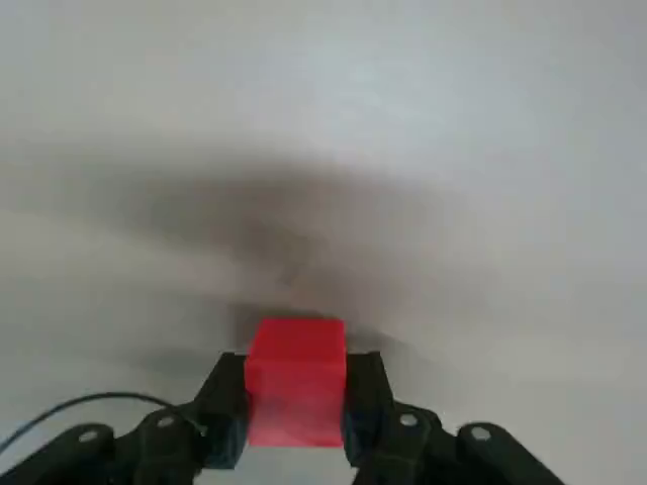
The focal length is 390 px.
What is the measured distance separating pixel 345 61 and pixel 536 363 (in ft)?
0.513

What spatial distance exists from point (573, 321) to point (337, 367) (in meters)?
0.120

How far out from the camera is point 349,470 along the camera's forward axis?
7.59 inches

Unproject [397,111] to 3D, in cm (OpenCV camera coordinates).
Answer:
(2.8, -5.2, 15.1)

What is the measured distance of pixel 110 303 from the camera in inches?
6.66

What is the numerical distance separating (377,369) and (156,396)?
111 mm

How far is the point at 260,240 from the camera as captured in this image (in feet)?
0.536

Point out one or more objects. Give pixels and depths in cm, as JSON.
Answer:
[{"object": "red magnetic block", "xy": [294, 379], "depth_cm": 12.3}]

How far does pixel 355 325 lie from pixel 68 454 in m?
0.112

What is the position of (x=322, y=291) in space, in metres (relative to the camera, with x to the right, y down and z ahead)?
(-0.002, 0.019, 0.169)

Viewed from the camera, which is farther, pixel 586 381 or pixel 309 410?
pixel 586 381

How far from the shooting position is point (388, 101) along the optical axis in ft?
0.493

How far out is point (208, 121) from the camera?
0.497 feet

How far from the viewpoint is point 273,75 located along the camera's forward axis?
148 millimetres

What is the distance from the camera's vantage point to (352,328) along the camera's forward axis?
0.569 feet

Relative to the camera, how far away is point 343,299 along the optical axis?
0.170 m

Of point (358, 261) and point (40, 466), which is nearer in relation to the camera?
point (40, 466)

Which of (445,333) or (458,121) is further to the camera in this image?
(445,333)
